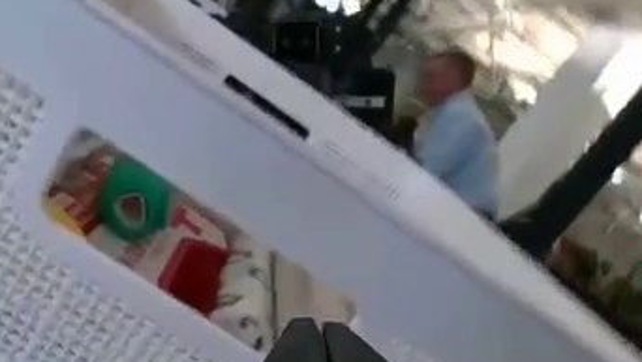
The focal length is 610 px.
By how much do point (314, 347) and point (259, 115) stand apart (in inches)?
2.10

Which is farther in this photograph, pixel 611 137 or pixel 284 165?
pixel 611 137

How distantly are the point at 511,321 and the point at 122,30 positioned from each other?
0.11 meters

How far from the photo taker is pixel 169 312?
145mm

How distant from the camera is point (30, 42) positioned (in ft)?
0.41

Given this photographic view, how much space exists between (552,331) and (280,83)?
0.37m

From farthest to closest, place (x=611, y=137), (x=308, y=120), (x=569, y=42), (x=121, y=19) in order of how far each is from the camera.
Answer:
(x=569, y=42), (x=611, y=137), (x=308, y=120), (x=121, y=19)

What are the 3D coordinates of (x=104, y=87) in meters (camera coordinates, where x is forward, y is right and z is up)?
(0.127, -0.046, 0.020)

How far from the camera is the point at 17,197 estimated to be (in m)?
0.14

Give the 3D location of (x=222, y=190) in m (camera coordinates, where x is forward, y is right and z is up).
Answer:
(0.133, -0.022, -0.002)

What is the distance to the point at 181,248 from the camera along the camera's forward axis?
0.40m

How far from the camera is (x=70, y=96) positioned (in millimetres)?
129

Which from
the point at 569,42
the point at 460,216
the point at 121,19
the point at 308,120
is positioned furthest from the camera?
the point at 569,42

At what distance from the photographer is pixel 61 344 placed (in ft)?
0.48

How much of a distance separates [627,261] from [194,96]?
14.225 ft

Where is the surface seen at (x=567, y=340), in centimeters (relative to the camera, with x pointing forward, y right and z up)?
(14.7, 5.9, -3.8)

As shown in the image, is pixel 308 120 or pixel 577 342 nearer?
pixel 577 342

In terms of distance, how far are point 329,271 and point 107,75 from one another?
0.06m

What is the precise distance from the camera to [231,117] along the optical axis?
128 millimetres

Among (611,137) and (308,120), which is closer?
(308,120)

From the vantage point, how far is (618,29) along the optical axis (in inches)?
146.11

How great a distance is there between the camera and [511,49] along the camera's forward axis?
3.92m
